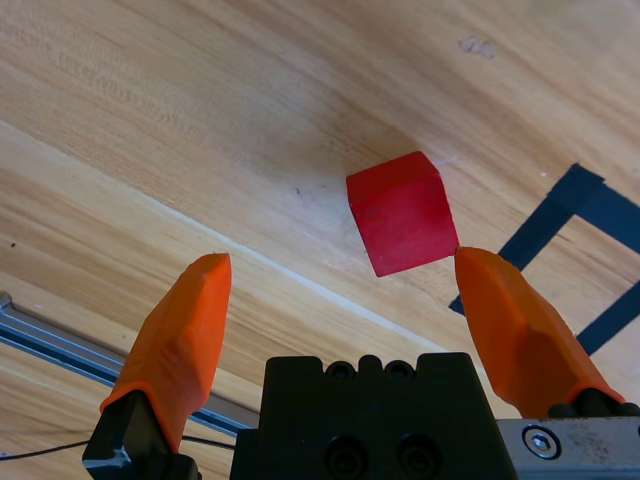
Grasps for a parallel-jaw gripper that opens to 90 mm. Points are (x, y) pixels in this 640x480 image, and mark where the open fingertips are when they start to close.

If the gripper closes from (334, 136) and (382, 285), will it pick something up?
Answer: Yes

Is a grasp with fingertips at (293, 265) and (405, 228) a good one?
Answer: No

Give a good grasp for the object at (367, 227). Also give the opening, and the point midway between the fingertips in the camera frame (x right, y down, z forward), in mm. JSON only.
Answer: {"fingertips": [[338, 225], [457, 184]], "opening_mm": 62, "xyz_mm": [39, -19, 198]}

